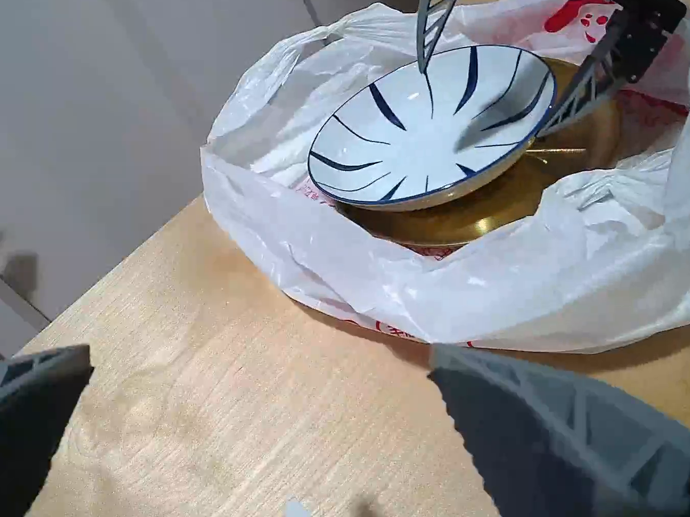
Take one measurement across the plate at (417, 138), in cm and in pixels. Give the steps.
Actual span ≈ 19.7 cm
Edges: (310, 177), (555, 85)
Span in the image = √((555 − 310)² + (177 − 85)²) = 262 px
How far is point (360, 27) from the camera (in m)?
0.46
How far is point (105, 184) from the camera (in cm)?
162.4
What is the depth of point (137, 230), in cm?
172.9
